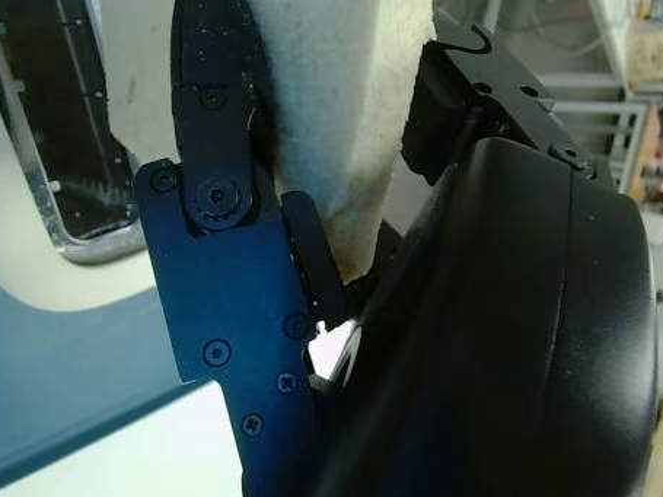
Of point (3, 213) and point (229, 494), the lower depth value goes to point (3, 213).
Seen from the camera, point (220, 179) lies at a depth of 7.6 cm.
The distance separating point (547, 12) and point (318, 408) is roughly 314.2 cm.
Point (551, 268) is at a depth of 6.8 cm.
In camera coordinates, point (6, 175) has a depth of 13.9 cm.
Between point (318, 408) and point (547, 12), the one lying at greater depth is point (547, 12).
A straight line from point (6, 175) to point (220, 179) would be 10.5 cm long.
